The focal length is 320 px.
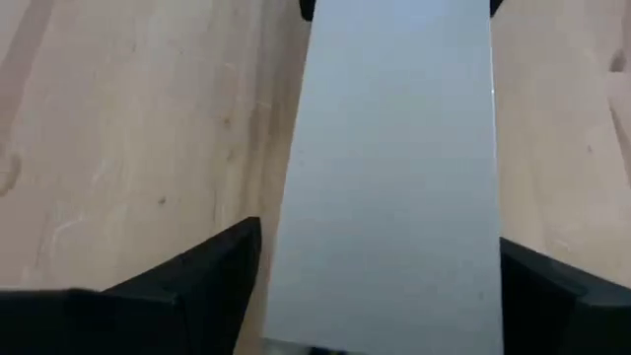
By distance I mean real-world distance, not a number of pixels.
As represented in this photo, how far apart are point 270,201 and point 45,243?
0.09 metres

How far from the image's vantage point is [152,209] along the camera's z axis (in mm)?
125

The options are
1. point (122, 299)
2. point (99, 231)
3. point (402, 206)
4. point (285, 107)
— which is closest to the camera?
point (122, 299)

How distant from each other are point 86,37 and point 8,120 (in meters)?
0.05

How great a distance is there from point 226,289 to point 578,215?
0.504 feet

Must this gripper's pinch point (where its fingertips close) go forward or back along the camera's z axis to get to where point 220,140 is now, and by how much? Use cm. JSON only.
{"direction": "forward", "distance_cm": 2.7}

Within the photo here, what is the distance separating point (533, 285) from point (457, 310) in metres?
0.02

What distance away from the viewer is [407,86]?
0.295 feet

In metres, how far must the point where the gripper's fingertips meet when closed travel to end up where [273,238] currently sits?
0.03

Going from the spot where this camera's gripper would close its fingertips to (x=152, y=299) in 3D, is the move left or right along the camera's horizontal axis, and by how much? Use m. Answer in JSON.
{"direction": "left", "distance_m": 0.039}

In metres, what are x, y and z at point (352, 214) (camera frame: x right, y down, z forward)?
(0.008, 0.008, 0.079)

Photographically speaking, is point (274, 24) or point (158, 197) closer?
point (158, 197)

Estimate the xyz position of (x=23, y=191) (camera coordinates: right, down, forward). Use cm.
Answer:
(-11.5, 0.4, 12.3)

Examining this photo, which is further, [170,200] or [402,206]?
[170,200]

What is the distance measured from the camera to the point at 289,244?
7.6 centimetres

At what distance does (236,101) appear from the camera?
0.470 feet

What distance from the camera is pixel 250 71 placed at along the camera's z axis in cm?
14.8

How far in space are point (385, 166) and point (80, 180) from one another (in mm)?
120

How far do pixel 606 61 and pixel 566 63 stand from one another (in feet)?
0.08

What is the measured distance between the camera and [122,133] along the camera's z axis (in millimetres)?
133

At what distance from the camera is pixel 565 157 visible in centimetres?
15.1

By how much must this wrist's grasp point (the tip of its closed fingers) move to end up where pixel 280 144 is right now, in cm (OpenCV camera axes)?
(-2.7, -3.5, 2.9)

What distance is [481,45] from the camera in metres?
0.09

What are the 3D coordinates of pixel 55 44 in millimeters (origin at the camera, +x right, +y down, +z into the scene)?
(-119, -62, 143)

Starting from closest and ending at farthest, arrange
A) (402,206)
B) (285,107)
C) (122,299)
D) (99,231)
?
1. (122,299)
2. (402,206)
3. (99,231)
4. (285,107)

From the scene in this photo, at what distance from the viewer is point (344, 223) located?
78 millimetres
